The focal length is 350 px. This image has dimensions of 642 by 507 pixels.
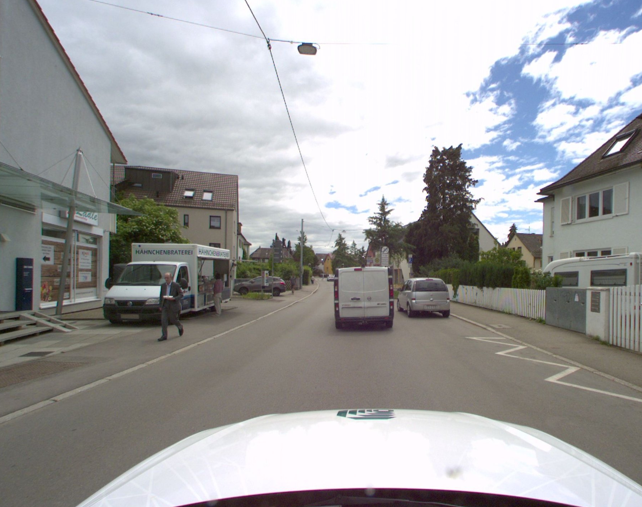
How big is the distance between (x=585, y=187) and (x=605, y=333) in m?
12.4

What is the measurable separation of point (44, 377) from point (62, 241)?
9.70 m

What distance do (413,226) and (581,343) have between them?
91.2 ft

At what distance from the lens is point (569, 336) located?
8.25 metres

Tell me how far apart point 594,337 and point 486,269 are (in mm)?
7993

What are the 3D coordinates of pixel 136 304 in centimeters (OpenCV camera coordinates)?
(-547, 155, 1116)

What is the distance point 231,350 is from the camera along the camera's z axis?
804 centimetres

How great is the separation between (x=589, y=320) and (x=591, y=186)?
11622 millimetres

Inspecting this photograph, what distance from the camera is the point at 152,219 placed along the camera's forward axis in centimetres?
2506

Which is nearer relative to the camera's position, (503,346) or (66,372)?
(66,372)

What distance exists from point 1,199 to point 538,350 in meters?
14.2

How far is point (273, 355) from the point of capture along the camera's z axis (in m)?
7.20

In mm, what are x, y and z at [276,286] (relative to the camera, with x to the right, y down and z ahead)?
(-3546, 2789, 30131)

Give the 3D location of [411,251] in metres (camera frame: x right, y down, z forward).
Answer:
(7.92, -0.18, 29.27)

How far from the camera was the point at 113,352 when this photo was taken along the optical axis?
25.7 ft

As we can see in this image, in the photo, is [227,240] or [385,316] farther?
[227,240]

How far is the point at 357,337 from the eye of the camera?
29.5ft

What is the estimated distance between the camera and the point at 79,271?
49.5 feet

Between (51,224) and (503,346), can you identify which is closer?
(503,346)

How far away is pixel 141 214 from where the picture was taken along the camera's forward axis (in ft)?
88.7

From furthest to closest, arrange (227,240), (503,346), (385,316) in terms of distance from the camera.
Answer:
(227,240), (385,316), (503,346)

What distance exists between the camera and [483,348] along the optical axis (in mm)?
7174

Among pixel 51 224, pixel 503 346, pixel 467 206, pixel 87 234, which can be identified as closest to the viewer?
pixel 503 346
